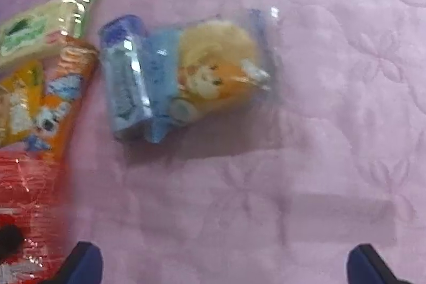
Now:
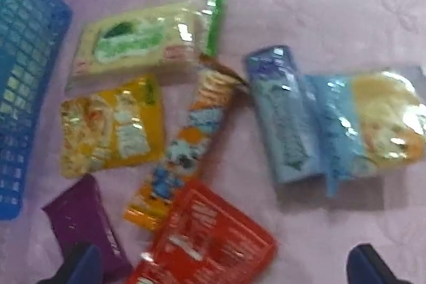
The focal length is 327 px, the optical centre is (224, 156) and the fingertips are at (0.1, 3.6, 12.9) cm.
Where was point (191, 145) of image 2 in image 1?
[52, 109]
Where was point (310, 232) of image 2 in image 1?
[152, 181]
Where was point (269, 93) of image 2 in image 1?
[111, 56]
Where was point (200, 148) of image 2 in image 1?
[59, 111]
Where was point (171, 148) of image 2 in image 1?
[38, 115]
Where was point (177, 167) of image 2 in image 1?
[42, 131]
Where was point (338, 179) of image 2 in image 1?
[158, 122]
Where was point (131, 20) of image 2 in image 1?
[27, 16]
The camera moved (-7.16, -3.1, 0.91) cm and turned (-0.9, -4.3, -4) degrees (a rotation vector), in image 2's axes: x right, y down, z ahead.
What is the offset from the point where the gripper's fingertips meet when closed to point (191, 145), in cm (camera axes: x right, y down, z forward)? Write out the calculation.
In image 1: (52, 109)
Lens distortion: too large to triangulate
Depth ≈ 17.8 cm
Right of the camera = (x - centre x) × depth / focal length = (191 - 224) × 17.8 / 327 = -1.8 cm
Down from the camera = (y - centre y) × depth / focal length = (145 - 156) × 17.8 / 327 = -0.6 cm
Offset = (right, down, depth) - fingertips = (-1.8, -0.6, 17.8) - (0.1, 3.6, 12.9) = (-1.9, -4.2, 4.9) cm
Between the fingers? no
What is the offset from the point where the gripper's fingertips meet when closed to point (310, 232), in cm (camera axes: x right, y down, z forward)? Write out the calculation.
In image 1: (152, 181)
Lens distortion: small
Corrected for the turn = (152, 181) rotated by (0.9, 4.3, 4) degrees = (176, 171)
Parallax in x = 176 - 310 = -134 px
Pixels from centre = 176 - 224 = -48 px
Depth = (focal length × move right - pixels from centre × move ahead) / parallax = (327 × (-7.16) - (-48) × 0.91) / (-134) = (-2341.32 - (-43.68)) / (-134) = -2297.64 / (-134) = 17.1 cm
Right of the camera ≈ 4.7 cm
Down from the camera ≈ 4.2 cm
Offset = (right, down, depth) - fingertips = (4.7, 4.2, 17.1) - (0.1, 3.6, 12.9) = (4.6, 0.6, 4.2) cm
Between the fingers? no
